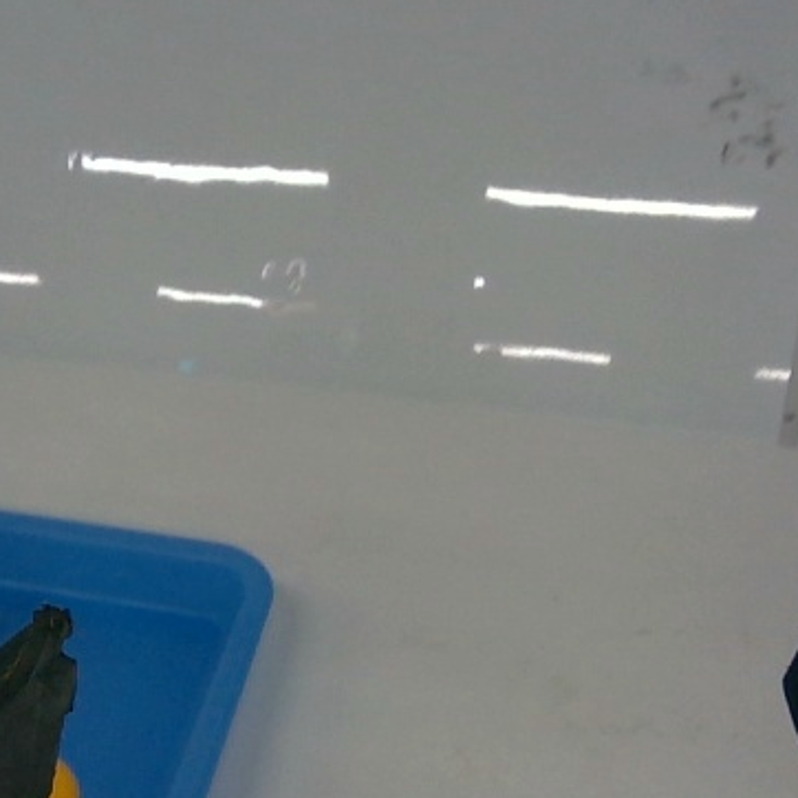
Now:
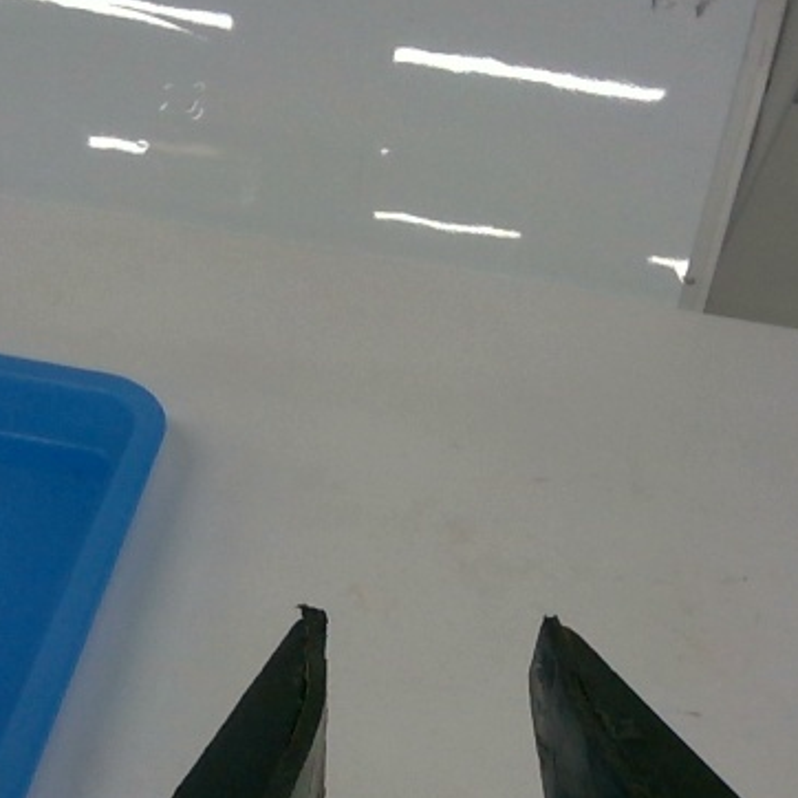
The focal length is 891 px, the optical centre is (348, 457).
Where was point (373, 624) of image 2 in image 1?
[481, 789]
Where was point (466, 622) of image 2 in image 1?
[575, 785]
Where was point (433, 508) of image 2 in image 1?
[536, 664]
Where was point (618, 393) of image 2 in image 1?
[721, 536]
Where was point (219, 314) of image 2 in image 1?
[321, 475]
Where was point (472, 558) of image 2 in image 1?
[579, 716]
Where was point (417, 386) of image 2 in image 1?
[515, 538]
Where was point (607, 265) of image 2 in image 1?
[701, 405]
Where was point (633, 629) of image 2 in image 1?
[754, 790]
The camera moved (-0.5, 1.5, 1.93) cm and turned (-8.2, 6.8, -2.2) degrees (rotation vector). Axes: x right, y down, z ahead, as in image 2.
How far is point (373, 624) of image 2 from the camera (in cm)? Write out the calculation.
In image 1: (481, 789)
Lens distortion: small
Without the rotation = (481, 789) rotated by (8.2, -6.8, 2.2) degrees = (361, 650)
Parallax in y = 650 - 624 = 26 px
Pixels from centre = 650 - 457 = 193 px
Depth = (focal length × move down - pixels from centre × move ahead) / parallax = (891 × 1.5 - 193 × 1.93) / 26 = (1336.5 - 372.49) / 26 = 964.01 / 26 = 37.1 cm
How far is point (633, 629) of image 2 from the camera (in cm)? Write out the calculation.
In image 1: (754, 790)
Lens distortion: small
Without the rotation = (754, 790) rotated by (8.2, -6.8, 2.2) degrees = (609, 652)
Parallax in x = 609 - 633 = -24 px
Pixels from centre = 609 - 348 = 261 px
Depth = (focal length × move right - pixels from centre × move ahead) / parallax = (891 × (-0.5) - 261 × 1.93) / (-24) = (-445.5 - 503.73) / (-24) = -949.23 / (-24) = 39.6 cm
